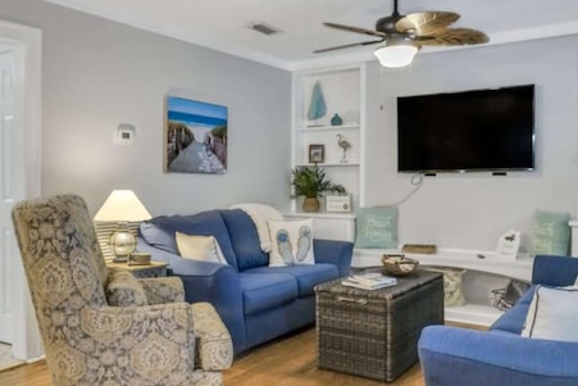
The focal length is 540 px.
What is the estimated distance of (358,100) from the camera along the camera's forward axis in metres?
5.59

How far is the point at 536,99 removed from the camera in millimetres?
4531

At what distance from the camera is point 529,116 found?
14.7ft

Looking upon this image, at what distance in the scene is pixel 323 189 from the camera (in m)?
5.65

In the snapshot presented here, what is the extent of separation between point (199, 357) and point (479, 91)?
11.3 ft

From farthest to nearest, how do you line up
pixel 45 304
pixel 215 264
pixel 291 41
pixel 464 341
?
pixel 291 41 > pixel 215 264 > pixel 45 304 > pixel 464 341

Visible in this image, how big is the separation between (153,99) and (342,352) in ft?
8.05

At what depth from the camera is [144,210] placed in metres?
3.65

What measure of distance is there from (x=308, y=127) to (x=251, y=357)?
9.53ft

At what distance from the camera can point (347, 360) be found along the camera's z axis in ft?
10.7

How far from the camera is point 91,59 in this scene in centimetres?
387

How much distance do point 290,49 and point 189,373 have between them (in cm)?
358

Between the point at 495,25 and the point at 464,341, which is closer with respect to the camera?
the point at 464,341

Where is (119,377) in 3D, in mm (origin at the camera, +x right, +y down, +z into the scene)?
(-722, 788, 2318)

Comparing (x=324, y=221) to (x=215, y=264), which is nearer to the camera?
(x=215, y=264)

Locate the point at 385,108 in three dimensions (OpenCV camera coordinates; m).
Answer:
(0.95, -0.83, 5.29)

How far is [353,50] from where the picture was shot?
524 centimetres

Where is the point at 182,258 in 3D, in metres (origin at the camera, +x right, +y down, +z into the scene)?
(-0.72, 0.44, 3.66)

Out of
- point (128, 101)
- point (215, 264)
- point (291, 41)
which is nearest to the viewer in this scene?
point (215, 264)

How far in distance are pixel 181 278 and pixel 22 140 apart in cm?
137

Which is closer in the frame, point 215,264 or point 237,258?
point 215,264

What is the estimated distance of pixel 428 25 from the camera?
10.1 feet

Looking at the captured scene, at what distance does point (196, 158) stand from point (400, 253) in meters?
2.01
